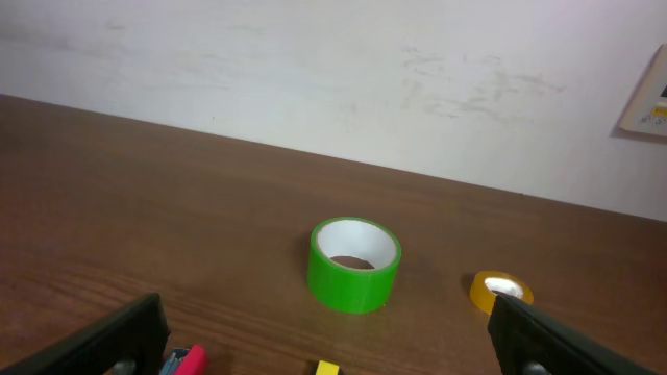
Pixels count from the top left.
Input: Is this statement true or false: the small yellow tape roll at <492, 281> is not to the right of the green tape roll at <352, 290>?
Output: false
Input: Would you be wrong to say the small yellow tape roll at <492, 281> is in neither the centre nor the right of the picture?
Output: yes
